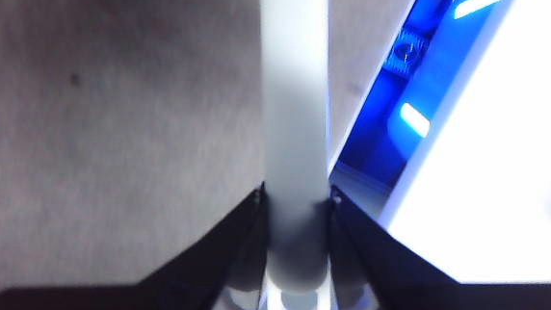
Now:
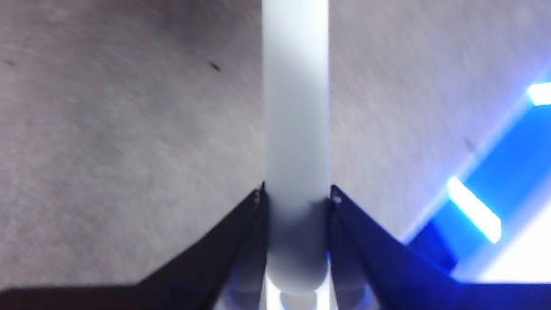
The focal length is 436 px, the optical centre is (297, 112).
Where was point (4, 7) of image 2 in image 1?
out of view
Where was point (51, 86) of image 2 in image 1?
out of view
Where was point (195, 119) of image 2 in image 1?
[71, 140]
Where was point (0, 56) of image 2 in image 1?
out of view
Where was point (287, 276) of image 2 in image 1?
moved
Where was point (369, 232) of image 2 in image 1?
on the gripper
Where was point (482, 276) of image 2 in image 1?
[401, 212]
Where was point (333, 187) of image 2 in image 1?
on the gripper
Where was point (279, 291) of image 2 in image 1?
moved
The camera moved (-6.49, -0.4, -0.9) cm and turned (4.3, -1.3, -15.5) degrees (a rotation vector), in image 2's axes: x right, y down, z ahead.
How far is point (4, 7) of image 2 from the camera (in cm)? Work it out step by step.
Same point in image 1: out of view, so can't triangulate
Depth ≈ 26.2 cm
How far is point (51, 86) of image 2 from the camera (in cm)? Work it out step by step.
Same point in image 1: out of view, so can't triangulate
Depth ≈ 26.5 cm
